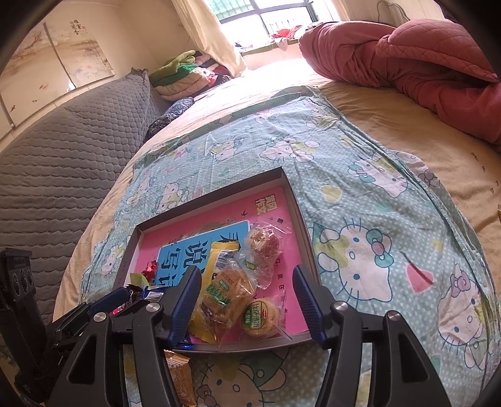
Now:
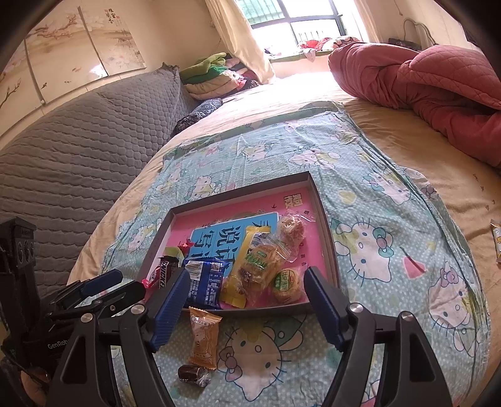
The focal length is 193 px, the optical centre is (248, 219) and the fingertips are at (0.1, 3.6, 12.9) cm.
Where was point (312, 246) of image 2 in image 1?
[291, 261]
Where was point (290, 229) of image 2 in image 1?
[259, 247]
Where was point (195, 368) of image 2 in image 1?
out of view
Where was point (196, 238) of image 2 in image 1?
[163, 257]
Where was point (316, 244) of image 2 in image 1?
[296, 257]
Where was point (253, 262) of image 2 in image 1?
[214, 296]
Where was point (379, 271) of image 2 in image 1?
[376, 288]
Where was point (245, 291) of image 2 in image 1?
[211, 328]
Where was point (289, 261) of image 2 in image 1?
[261, 288]
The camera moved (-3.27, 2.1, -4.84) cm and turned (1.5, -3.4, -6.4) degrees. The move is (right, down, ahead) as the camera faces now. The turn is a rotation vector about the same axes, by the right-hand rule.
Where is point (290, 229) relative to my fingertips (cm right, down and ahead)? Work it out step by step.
In image 1: (259, 247)
Lens distortion: small
With the camera's turn undone = (259, 247) rotated by (-1.5, 3.4, 6.4) degrees = (267, 254)
Shift in y = 254 − 229 = 25 px
Pixels from centre = 254 − 219 = 35 px
Depth = (focal length × move down − pixels from centre × move ahead) / shift = (193 × 2.1 − 35 × (-4.84)) / 25 = (405.3 − (-169.4)) / 25 = 574.7 / 25 = 23.0 cm
Right of the camera = (x − centre x) × depth / focal length = (290 − 248) × 23.0 / 193 = 5.0 cm
Down from the camera = (y − centre y) × depth / focal length = (229 − 219) × 23.0 / 193 = 1.2 cm
Offset = (right, down, depth) − fingertips = (5.0, 1.2, 23.0) − (0.1, 3.6, 12.9) = (4.9, -2.4, 10.1) cm
Between the fingers? no
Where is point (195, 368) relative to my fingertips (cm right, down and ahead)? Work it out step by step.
In image 1: out of view, so can't triangulate
Depth by eye ≈ 16.1 cm
Right of the camera ≈ -5.9 cm
Down from the camera ≈ 16.7 cm
Offset = (right, down, depth) − fingertips = (-5.9, 16.7, 16.1) − (0.1, 3.6, 12.9) = (-6.0, 13.1, 3.2) cm
Between the fingers? no
